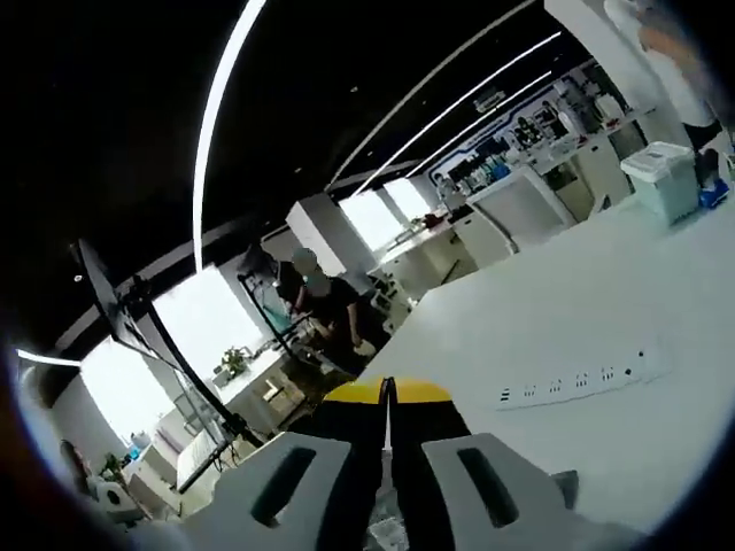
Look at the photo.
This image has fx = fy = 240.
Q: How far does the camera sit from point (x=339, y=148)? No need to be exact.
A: Approximately 3.8 m.
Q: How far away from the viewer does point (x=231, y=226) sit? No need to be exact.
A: Point (x=231, y=226) sits about 3.7 m away.
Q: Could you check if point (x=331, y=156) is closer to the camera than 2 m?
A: nope
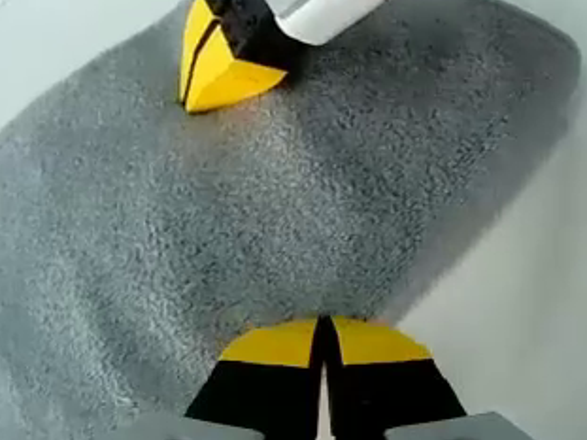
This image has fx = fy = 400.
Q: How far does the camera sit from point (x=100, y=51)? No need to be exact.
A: Approximately 0.2 m.
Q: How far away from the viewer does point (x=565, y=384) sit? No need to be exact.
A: Point (x=565, y=384) sits about 0.1 m away.
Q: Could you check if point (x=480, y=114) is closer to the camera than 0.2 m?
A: yep
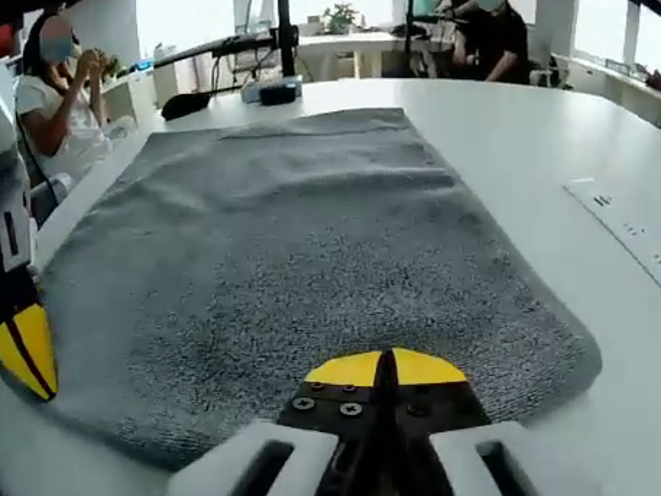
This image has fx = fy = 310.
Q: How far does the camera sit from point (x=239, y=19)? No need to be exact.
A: Approximately 3.3 m.
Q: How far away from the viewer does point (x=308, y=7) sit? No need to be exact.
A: Point (x=308, y=7) sits about 3.3 m away.
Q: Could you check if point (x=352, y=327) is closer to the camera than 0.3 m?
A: yep
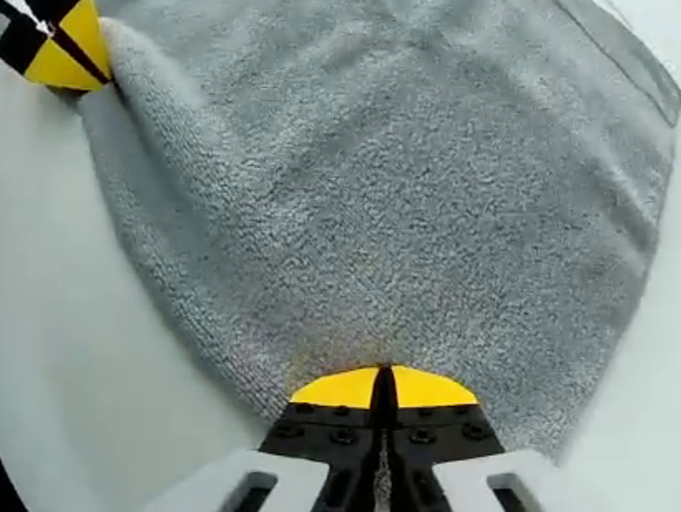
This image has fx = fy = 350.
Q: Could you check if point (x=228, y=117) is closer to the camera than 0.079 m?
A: nope
